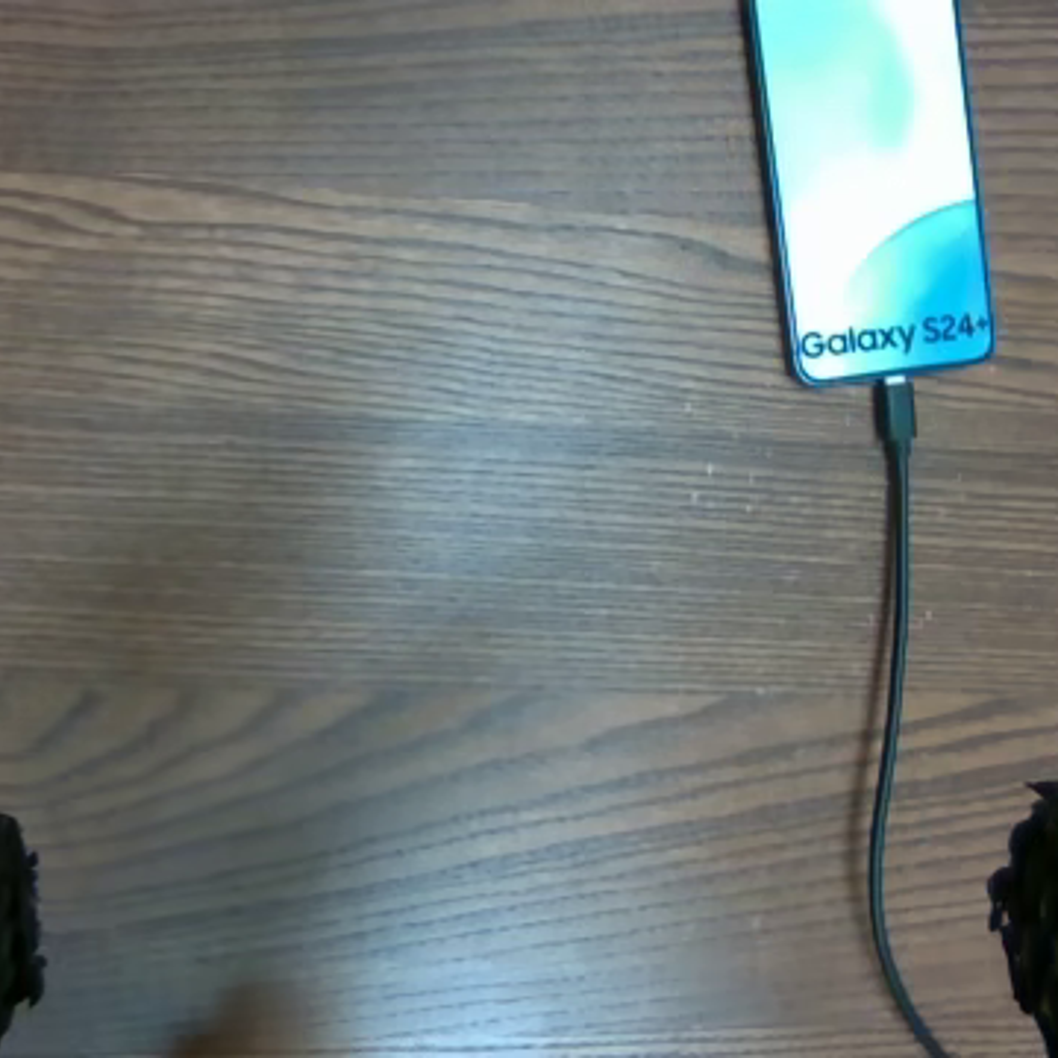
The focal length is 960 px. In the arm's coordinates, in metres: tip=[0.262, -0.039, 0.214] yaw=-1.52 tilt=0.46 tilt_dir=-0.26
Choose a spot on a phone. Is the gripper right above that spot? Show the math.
Phone: at (859, 63)
Where the gripper would land: (386, 619)
Offset right in the image ~ 0.158 m
Offset up in the image ~ 0.193 m
Image right, in the arm's axes = (cos(yaw), sin(yaw)) = (cos(-1.52), sin(-1.52)) = (0.051, -0.999)
Image up, in the arm's axes = (-sin(yaw), cos(yaw)) = (0.999, 0.051)
Move = offset right * image right + offset up * image up = 0.158 * (0.051, -0.999) + 0.193 * (0.999, 0.051) = (0.201, -0.148) m
Target = tip + move = (0.262, -0.039) + (0.201, -0.148) = (0.463, -0.187) m
Length of the move = sqrt(0.201**2 + (-0.148)**2) = 0.250 m
Lined up (within 0.02 m)? 0.250 >= 0.02, so no
